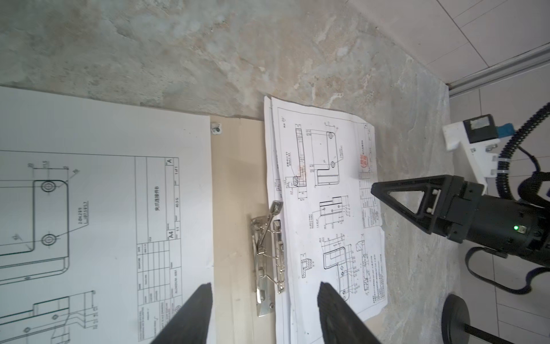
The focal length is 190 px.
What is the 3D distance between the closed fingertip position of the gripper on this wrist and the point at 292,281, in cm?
15.5

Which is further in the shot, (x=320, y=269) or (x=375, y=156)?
(x=375, y=156)

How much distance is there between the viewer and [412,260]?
379mm

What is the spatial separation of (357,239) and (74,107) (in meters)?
0.355

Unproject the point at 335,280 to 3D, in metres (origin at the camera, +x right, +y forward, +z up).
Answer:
(0.097, 0.269, -0.130)

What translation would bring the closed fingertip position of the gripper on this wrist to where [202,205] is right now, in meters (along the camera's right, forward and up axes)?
(-0.062, 0.093, 0.029)

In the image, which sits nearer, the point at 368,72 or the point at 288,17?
the point at 288,17

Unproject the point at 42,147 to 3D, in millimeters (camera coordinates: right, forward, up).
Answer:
(-160, 136, 24)

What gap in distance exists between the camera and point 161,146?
17.3cm

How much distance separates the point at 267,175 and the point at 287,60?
15.1cm

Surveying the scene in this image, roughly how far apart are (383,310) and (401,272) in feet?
0.260

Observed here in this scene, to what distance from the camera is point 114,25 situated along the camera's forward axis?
6.43 inches

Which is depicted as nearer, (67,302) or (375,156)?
(67,302)

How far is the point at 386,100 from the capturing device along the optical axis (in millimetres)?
375

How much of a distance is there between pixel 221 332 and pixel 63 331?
11.9 centimetres

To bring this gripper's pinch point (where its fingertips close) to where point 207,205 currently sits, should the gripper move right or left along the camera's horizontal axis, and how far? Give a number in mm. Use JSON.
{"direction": "left", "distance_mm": 58}

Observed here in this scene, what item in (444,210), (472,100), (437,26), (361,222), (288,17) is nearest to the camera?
(444,210)

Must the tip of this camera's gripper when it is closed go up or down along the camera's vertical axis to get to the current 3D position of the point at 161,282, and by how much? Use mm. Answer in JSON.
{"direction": "down", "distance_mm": 30}

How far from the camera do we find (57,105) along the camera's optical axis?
0.141 m

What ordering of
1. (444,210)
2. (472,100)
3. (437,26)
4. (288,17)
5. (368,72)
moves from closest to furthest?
(444,210)
(288,17)
(368,72)
(437,26)
(472,100)

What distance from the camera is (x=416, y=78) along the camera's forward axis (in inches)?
17.81

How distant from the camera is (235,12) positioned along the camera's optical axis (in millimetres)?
223

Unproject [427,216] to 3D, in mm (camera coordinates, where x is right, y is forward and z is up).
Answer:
(200, 237, -40)

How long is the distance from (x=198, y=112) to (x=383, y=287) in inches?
14.85

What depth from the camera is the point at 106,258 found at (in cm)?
14.9

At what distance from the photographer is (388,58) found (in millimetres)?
393

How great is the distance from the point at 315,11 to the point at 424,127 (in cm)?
36.6
